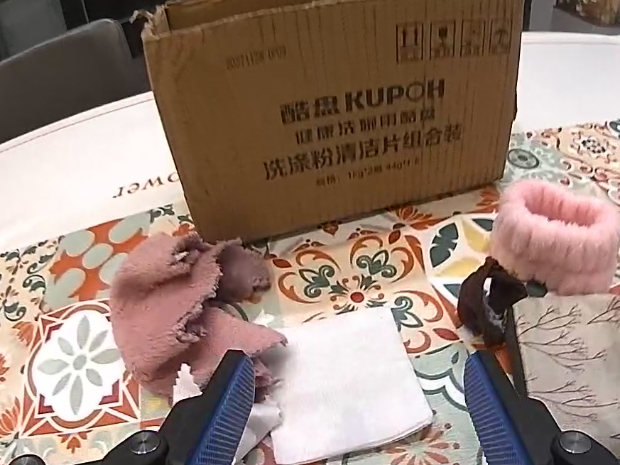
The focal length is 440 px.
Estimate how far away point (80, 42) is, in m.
0.507
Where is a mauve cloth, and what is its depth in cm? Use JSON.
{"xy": [164, 320], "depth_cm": 20.7}
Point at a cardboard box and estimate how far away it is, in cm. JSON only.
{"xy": [334, 96], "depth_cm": 23.9}
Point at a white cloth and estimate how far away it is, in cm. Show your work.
Location: (346, 390)
Edge pixels: (274, 401), (412, 367)
Span in pixels = sqrt((412 - 274)^2 + (401 - 367)^2) = 142 px
Actual span ≈ 7.3 cm
Depth = focal length * actual span / span in pixels = 440 * 7.3 / 142 = 22.6 cm
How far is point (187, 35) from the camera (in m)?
0.189
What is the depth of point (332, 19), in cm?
20.8
